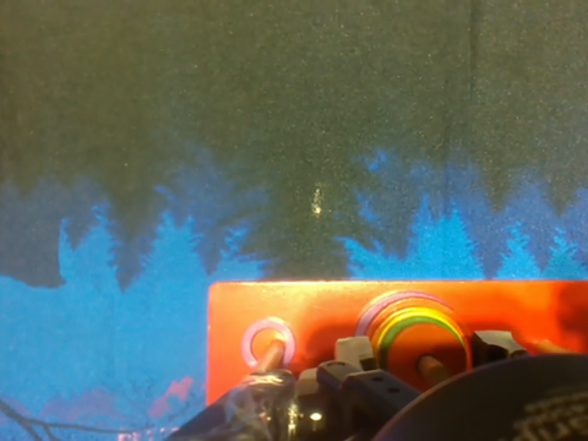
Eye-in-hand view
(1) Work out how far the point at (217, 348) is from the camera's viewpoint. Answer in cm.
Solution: roughly 25.0 cm
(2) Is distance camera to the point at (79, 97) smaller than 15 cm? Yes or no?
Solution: no
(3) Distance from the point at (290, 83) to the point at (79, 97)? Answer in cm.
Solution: roughly 10.0 cm
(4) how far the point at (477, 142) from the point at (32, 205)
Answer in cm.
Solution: roughly 21.0 cm
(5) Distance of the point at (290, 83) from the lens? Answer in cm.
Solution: roughly 26.5 cm
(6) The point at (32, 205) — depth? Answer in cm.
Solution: roughly 26.7 cm
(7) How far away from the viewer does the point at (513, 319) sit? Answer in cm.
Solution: roughly 24.5 cm
